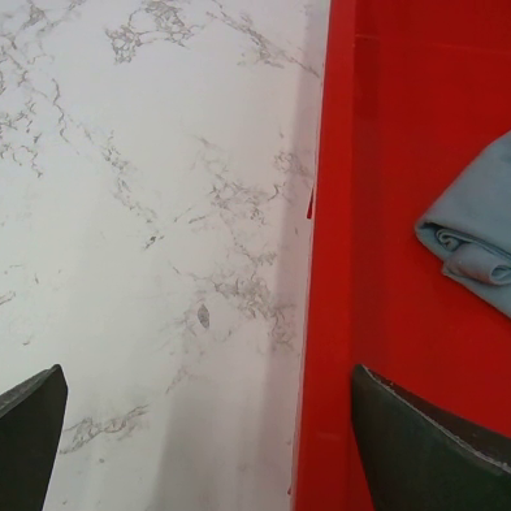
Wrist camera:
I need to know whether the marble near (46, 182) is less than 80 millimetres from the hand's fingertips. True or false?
False

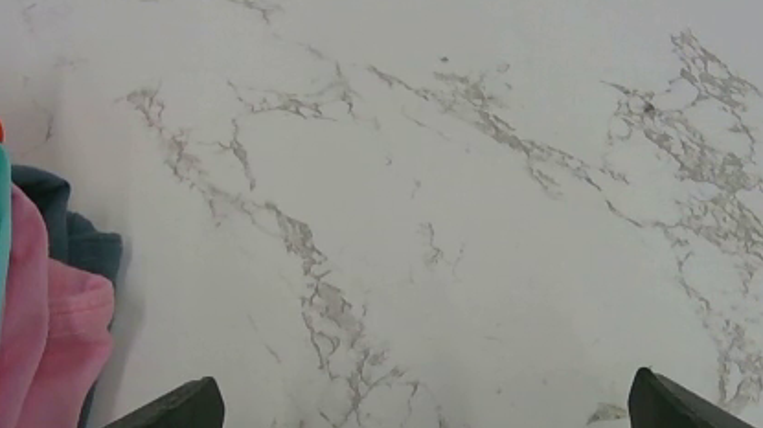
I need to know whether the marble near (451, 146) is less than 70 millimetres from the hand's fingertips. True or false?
False

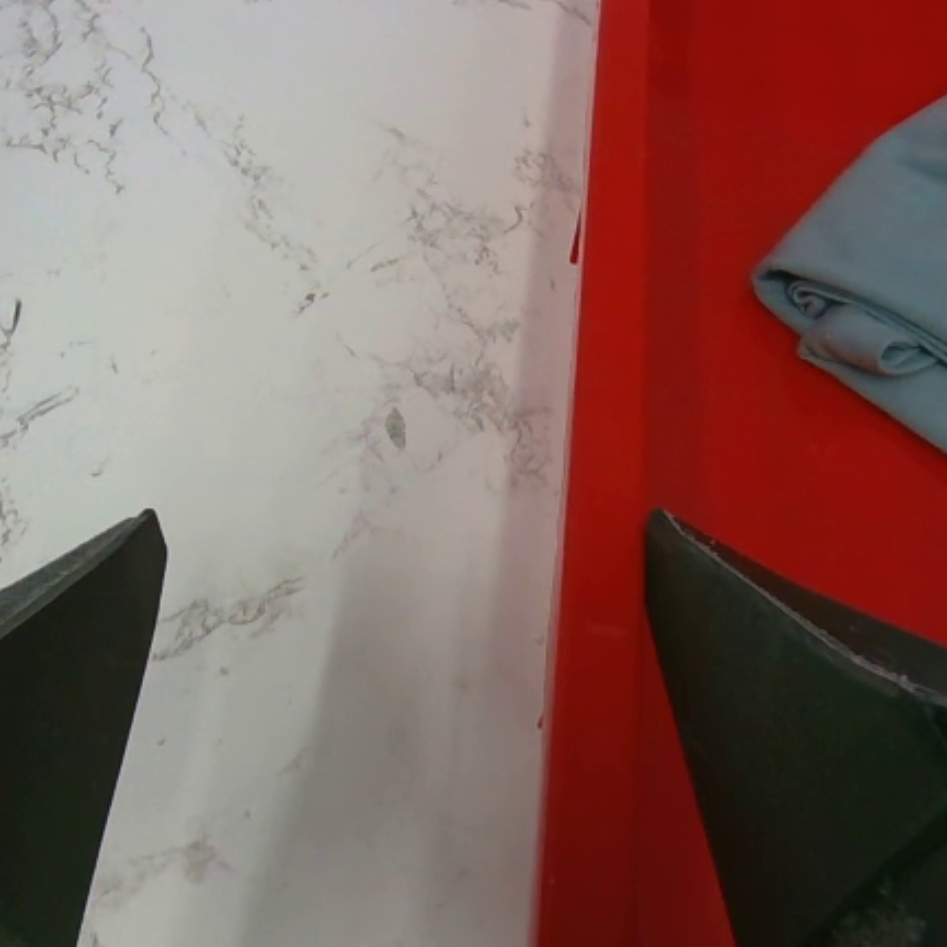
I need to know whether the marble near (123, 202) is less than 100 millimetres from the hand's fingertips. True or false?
False

